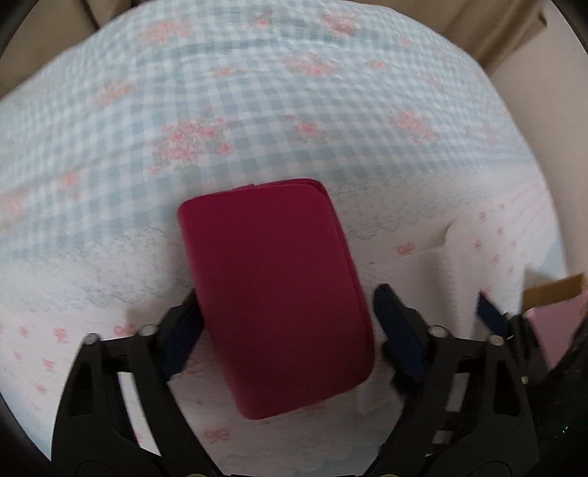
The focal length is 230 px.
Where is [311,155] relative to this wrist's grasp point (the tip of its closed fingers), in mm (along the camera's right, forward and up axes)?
(14, 38, 90)

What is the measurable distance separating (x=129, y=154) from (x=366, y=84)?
0.839 ft

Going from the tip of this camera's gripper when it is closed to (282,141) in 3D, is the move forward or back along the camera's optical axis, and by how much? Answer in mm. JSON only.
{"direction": "forward", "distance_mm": 37}

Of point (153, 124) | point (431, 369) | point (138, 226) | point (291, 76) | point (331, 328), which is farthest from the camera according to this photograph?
point (291, 76)

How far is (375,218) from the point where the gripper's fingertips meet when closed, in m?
0.077

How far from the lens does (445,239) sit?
0.540ft

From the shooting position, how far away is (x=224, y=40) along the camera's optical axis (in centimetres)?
17.8

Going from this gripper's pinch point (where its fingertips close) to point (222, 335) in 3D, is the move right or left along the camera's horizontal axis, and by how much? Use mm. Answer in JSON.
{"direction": "left", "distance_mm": 29}

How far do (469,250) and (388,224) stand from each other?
0.339 ft

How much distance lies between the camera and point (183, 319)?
0.266 ft

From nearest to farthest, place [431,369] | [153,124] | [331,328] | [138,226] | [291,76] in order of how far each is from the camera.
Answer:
[431,369]
[331,328]
[138,226]
[153,124]
[291,76]

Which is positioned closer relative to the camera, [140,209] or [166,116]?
[140,209]

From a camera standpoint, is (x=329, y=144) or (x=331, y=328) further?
(x=329, y=144)

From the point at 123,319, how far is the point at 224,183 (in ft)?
0.365

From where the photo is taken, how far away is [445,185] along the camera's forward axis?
193mm

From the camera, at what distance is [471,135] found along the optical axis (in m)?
0.256

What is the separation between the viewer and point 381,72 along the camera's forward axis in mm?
229

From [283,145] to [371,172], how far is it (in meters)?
0.075

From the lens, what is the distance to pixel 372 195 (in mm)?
165

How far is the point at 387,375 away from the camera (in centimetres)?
11.5

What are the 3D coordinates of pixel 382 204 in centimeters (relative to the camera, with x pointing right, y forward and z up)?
(6.8, 16.3, 1.7)

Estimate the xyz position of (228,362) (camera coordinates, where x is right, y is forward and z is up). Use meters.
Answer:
(-0.027, 0.080, -0.057)

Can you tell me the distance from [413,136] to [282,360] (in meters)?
0.240

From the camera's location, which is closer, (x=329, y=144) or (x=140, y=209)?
(x=140, y=209)

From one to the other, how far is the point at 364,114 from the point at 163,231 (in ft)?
0.679

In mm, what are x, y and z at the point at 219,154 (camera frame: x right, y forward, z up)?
(-54, 153, 53)

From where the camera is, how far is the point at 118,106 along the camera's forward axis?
14.5 centimetres
